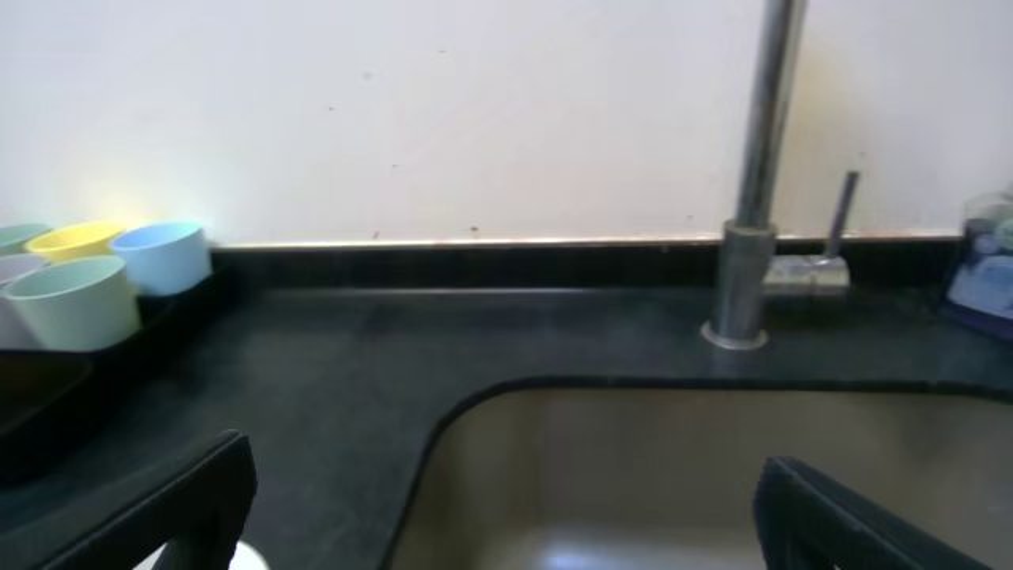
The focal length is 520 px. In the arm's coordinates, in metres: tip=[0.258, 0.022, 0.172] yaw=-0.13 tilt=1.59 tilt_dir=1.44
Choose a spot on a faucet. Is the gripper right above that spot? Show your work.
Faucet: pixel (760, 174)
Going straight down, the gripper lands: below the image
Error right in the image ≈ 0.173 m
Error up in the image ≈ 0.293 m
Image right, in the arm's axes = (cos(yaw), sin(yaw)) = (cos(-0.13), sin(-0.13)) = (0.992, -0.130)
Image up, in the arm's axes = (-sin(yaw), cos(yaw)) = (0.130, 0.992)
Move = error right × image right + error up × image up = 0.173 × (0.992, -0.130) + 0.293 × (0.130, 0.992) = (0.210, 0.268) m
New position = tip + move = (0.258, 0.022) + (0.210, 0.268) = (0.468, 0.290) m
Length of the move = √(0.210² + 0.268²) = 0.340 m
Lined up (within 0.02 m)? 0.340 ≥ 0.02, so no
